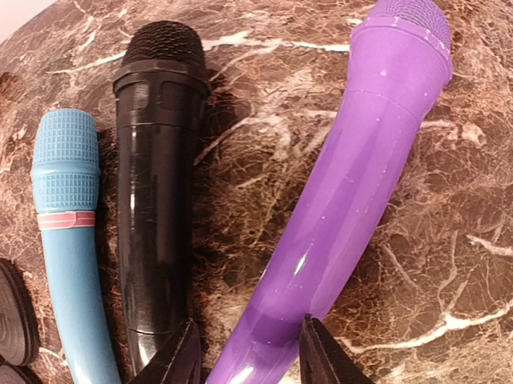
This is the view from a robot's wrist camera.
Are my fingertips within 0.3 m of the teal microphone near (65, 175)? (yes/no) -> yes
